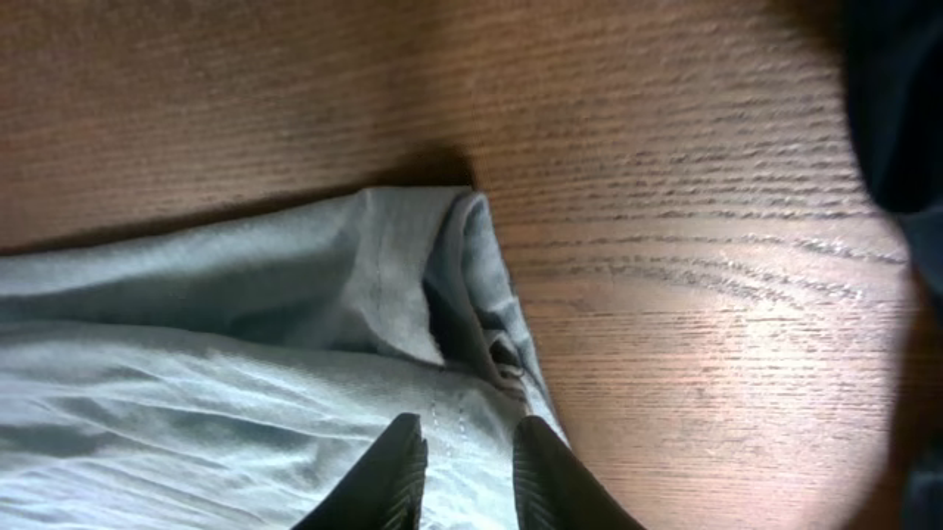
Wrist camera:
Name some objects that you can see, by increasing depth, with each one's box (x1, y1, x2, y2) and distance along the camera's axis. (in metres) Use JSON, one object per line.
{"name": "black fabric", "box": [843, 0, 943, 530], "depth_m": 0.061}
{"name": "gray cloth", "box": [0, 188, 558, 529], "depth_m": 0.151}

